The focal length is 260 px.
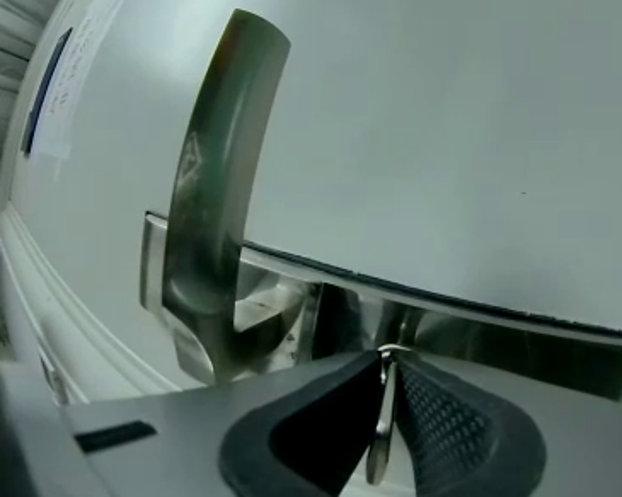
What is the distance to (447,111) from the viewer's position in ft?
0.327

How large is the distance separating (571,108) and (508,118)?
0.118 feet

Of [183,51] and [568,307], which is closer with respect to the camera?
[568,307]

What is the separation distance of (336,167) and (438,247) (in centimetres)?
6.4

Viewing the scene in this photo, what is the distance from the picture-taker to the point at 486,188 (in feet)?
0.309

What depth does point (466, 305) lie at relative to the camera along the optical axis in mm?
100

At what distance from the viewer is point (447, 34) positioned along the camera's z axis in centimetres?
9.6

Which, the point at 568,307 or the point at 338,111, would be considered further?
the point at 338,111

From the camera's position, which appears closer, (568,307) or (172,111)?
(568,307)

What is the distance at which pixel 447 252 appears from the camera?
10.4 cm

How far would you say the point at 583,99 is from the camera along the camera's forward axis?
0.067m

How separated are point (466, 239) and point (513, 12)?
0.134 meters

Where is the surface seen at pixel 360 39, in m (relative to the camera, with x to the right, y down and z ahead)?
(0.020, -0.116, 0.117)

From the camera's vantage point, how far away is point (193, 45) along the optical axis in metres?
0.178

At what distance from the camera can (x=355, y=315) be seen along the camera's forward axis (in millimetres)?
115

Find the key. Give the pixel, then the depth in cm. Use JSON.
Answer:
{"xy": [380, 421], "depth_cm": 9.3}

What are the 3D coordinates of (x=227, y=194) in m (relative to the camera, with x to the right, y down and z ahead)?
(-0.027, -0.017, 0.083)

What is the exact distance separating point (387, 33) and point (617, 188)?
0.148 meters
